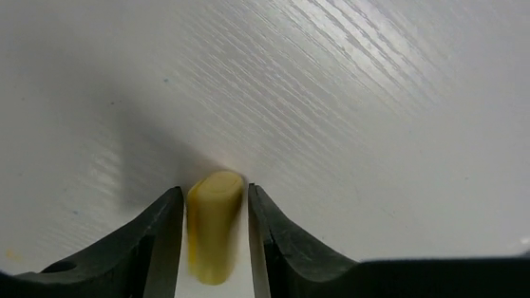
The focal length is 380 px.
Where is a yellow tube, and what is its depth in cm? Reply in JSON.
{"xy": [214, 199], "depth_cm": 13.2}
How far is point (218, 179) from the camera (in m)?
0.144
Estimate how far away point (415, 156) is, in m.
0.166
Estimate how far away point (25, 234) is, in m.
0.152
